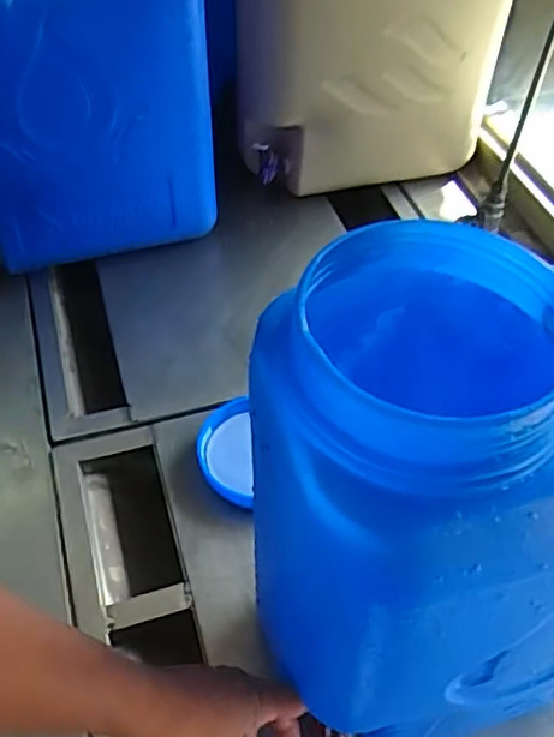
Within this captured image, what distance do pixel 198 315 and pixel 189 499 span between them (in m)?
0.247

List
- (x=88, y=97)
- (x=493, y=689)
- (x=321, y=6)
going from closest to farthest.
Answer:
1. (x=493, y=689)
2. (x=88, y=97)
3. (x=321, y=6)

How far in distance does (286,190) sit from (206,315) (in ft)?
0.757

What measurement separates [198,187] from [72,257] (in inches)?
6.76

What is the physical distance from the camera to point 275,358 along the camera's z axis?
1.056ft

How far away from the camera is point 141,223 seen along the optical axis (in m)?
0.817

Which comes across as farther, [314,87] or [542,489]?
[314,87]

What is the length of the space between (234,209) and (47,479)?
0.482 meters

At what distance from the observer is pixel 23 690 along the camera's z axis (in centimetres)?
37.2

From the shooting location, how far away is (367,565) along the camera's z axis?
0.284 metres

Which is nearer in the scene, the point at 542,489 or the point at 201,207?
the point at 542,489

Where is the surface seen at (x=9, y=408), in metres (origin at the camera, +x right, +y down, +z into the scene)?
(-0.285, 0.043, 0.752)

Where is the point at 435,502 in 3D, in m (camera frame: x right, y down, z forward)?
(0.059, 0.051, 0.271)

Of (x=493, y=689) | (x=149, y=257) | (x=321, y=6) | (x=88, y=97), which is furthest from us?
(x=149, y=257)

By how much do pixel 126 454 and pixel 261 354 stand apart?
0.444m

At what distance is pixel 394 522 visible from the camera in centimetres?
27.3

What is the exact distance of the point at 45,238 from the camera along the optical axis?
0.803m

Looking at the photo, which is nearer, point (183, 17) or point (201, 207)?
point (183, 17)

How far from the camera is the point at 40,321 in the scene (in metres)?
0.843

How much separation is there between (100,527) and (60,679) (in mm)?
323

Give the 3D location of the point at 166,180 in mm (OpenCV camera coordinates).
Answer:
(-120, -202, 784)

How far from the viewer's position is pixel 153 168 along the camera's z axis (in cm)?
77.0

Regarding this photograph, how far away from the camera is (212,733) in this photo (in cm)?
42.9
